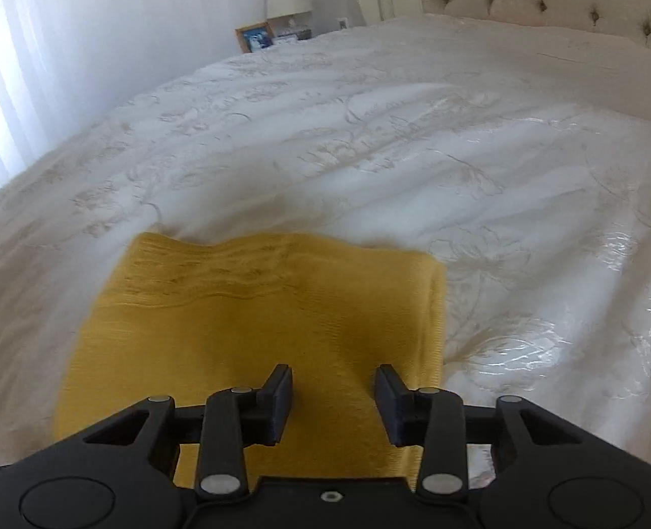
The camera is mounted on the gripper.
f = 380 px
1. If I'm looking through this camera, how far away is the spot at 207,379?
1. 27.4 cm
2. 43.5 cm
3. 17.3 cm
3
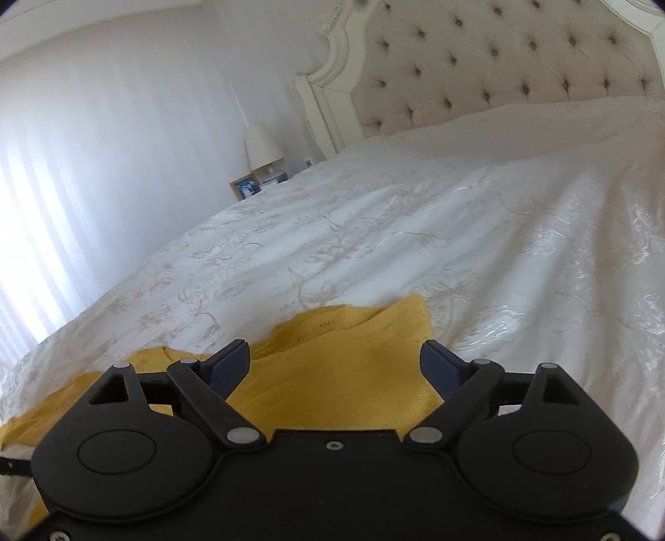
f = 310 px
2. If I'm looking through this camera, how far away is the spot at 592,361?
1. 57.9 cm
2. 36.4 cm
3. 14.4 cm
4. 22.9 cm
3
